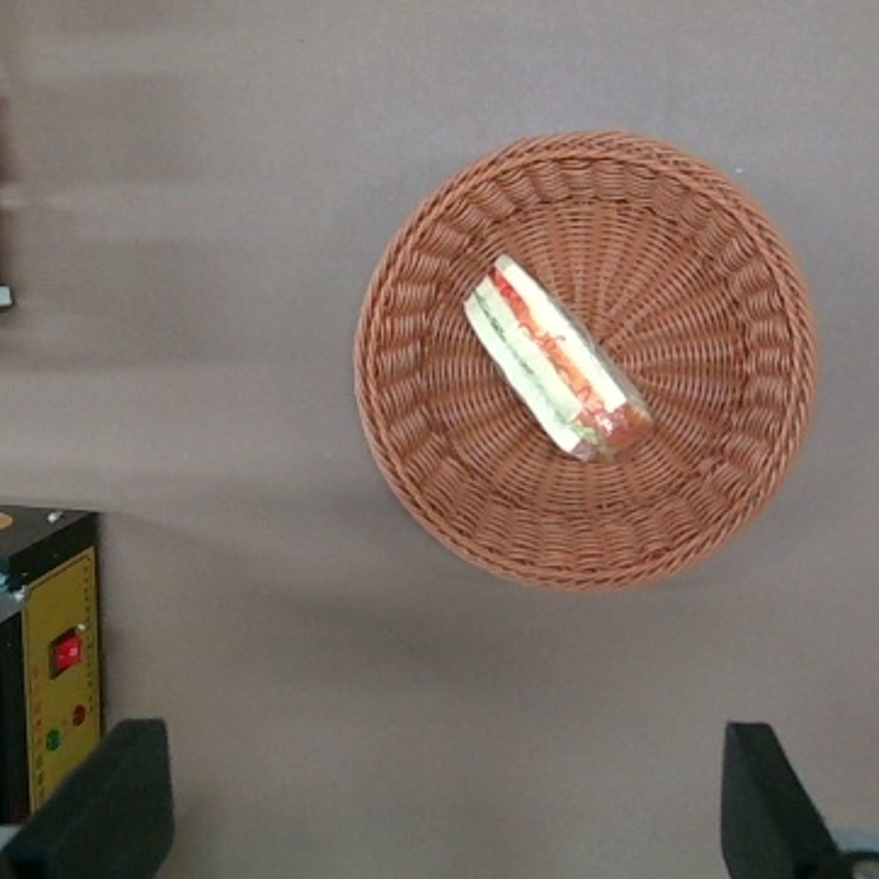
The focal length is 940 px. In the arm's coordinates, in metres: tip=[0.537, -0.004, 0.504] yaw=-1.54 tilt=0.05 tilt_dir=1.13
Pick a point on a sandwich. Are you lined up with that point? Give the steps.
Sandwich: at (554, 363)
Going straight down, the gripper lands at: (535, 410)
Offset right in the picture ≈ 0.014 m
Offset up in the picture ≈ 0.039 m
Picture right, in the arm's axes = (cos(yaw), sin(yaw)) = (cos(-1.54), sin(-1.54)) = (0.031, -1.000)
Picture up, in the arm's axes = (-sin(yaw), cos(yaw)) = (1.000, 0.031)
Move = offset right · picture right + offset up · picture up = 0.014 · (0.031, -1.000) + 0.039 · (1.000, 0.031) = (0.039, -0.013) m
Target = tip + move = (0.537, -0.004) + (0.039, -0.013) = (0.576, -0.017) m
Length of the move = √(0.039² + (-0.013)²) = 0.041 m
Lined up (within 0.02 m)? 0.041 ≥ 0.02, so no
